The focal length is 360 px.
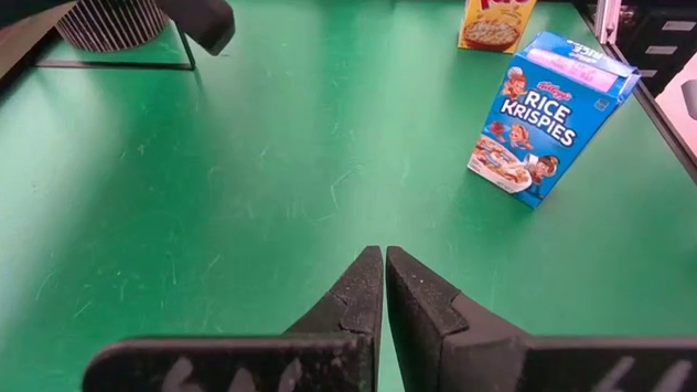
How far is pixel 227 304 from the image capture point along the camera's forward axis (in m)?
0.26

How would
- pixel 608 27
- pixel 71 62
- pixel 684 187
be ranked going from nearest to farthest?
1. pixel 684 187
2. pixel 71 62
3. pixel 608 27

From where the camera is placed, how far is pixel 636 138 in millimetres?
367

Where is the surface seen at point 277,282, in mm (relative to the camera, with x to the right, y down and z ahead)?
(-54, 65, 270)

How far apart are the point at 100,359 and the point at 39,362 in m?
0.28

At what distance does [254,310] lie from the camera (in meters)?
0.26

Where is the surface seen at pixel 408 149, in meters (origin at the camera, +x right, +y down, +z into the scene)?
(0.059, -0.046, 0.352)

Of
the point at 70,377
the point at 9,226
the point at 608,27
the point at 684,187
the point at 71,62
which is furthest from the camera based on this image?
the point at 608,27

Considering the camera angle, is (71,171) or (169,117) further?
(169,117)

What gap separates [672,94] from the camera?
63.5cm

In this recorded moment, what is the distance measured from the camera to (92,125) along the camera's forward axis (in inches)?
14.57

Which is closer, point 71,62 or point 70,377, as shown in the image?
point 70,377

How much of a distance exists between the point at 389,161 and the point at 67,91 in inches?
14.60

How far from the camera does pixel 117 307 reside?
257 millimetres

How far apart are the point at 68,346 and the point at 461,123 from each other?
38.2 cm

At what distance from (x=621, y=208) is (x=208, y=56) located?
472 millimetres

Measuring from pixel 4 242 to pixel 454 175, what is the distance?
15.11 inches

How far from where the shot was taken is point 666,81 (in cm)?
62.5

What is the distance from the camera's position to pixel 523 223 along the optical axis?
0.30 meters

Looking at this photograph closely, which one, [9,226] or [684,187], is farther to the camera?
[684,187]

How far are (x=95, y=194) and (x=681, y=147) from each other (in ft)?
1.87

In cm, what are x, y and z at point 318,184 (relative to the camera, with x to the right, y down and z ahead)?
(-2.7, -1.0, 32.5)

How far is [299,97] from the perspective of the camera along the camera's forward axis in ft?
1.30
